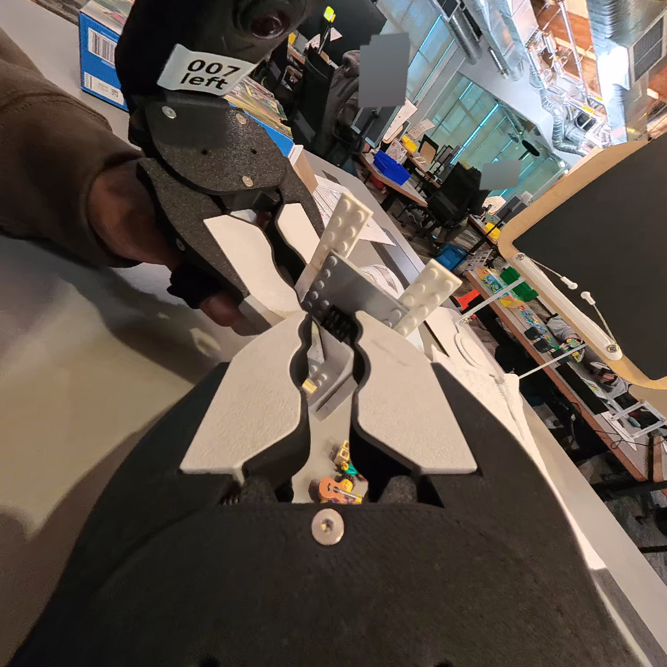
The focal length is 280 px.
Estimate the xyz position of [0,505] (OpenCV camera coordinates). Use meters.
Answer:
(-0.148, 0.077, 0.124)

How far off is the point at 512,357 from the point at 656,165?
4.500 ft

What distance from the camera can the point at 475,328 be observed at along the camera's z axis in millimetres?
3317

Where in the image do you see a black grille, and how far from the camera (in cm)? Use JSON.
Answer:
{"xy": [339, 323], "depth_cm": 15.1}

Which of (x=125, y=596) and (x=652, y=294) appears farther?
(x=652, y=294)

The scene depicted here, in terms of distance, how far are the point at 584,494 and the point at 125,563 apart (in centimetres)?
61.4

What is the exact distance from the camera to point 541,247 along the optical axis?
47.5 cm

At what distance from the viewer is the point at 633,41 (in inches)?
104.52

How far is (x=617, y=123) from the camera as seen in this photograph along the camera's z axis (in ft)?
12.799

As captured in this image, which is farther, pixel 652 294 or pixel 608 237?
pixel 608 237

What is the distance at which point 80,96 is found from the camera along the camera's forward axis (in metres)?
0.338

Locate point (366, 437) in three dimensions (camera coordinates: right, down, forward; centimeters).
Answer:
(0.8, 2.6, 7.0)

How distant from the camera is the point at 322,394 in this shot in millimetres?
175

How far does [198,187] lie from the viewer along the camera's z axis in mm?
131

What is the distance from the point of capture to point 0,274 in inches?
7.04

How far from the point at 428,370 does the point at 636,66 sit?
5.023 meters

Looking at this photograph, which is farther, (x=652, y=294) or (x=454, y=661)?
(x=652, y=294)

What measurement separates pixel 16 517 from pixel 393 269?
0.560 meters

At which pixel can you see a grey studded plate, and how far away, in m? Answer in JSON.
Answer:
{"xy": [355, 288], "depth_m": 0.137}
